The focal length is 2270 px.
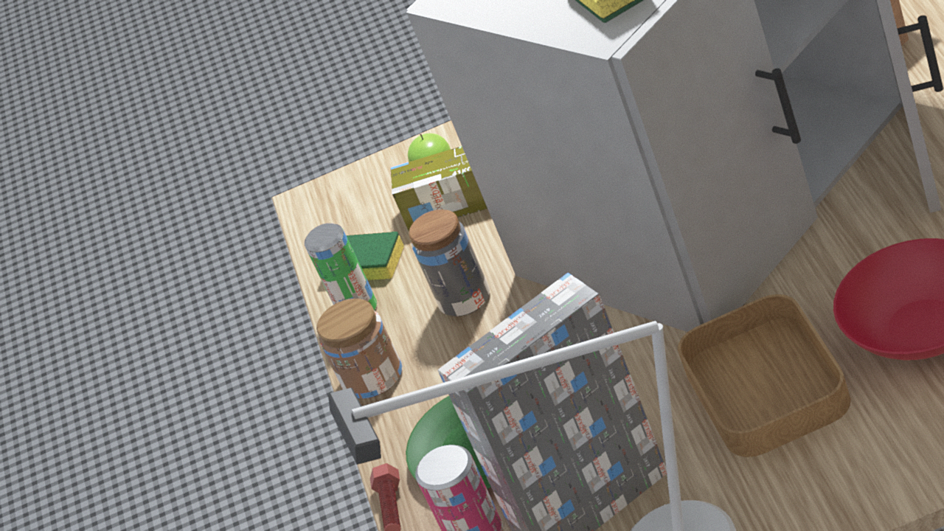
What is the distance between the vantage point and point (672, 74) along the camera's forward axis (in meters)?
2.497

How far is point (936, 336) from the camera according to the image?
8.425ft

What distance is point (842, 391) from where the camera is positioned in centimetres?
251.6

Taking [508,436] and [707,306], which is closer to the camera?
[508,436]

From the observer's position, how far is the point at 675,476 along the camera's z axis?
2.382m

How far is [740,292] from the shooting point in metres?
2.700

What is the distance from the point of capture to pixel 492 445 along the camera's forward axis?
2376mm

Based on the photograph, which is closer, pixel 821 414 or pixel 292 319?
pixel 821 414

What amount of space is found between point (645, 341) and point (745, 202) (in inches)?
8.22

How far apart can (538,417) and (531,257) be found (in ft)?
1.532

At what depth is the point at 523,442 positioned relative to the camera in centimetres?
240.0

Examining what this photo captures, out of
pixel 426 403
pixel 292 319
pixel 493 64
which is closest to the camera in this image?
pixel 493 64

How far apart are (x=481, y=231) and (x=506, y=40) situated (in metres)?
0.492

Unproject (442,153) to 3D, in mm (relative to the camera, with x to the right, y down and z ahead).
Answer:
(-40, -149, 3015)

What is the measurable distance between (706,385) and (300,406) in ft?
4.678

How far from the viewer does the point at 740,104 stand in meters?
2.607

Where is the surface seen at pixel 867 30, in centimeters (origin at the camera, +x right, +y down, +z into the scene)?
(49.5, -29.4, 283.6)
